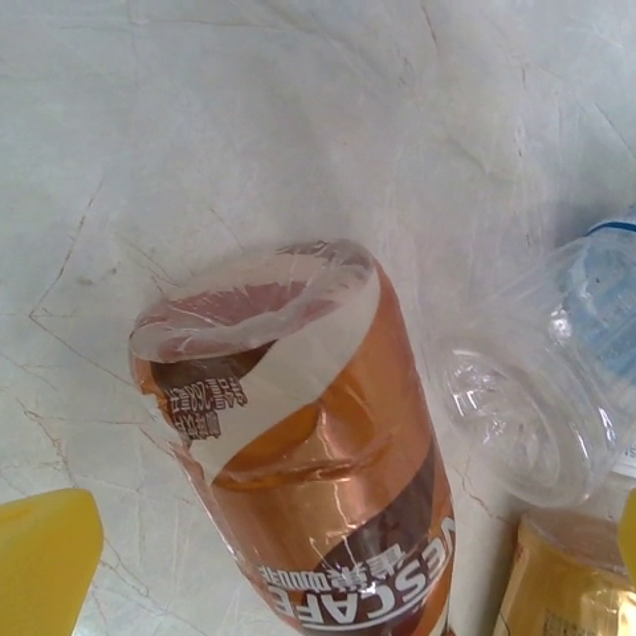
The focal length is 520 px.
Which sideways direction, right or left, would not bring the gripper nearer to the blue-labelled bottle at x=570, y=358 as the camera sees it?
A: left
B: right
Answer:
A
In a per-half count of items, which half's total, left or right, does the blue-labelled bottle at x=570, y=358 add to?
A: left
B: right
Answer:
B
